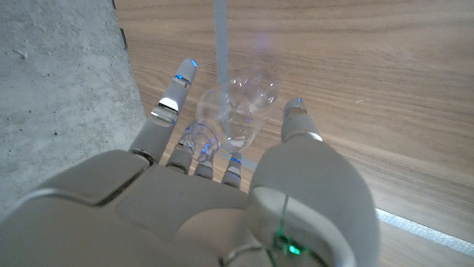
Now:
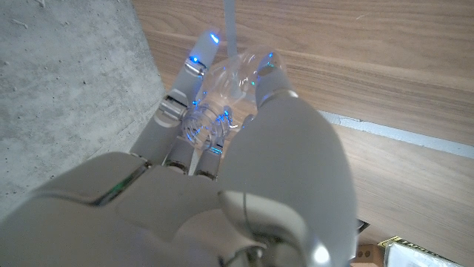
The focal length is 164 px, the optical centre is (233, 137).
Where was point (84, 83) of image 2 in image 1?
[55, 134]
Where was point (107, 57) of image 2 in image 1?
[90, 107]
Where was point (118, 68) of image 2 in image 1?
[102, 118]
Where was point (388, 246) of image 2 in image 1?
out of view
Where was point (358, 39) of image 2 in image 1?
[359, 122]
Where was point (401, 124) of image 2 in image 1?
[416, 217]
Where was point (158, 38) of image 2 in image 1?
[150, 91]
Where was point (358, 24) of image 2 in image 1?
[357, 107]
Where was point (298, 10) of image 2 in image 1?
[293, 87]
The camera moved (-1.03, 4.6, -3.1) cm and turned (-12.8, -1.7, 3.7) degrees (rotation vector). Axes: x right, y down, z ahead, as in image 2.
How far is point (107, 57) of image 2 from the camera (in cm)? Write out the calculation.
Same point in image 1: (90, 107)
Lens distortion: small, but non-square pixels can throw off triangulation
Depth by eye ≈ 32.2 cm
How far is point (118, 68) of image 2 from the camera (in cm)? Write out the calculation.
Same point in image 1: (102, 118)
Lens distortion: small, but non-square pixels can throw off triangulation
Depth by eye ≈ 34.6 cm
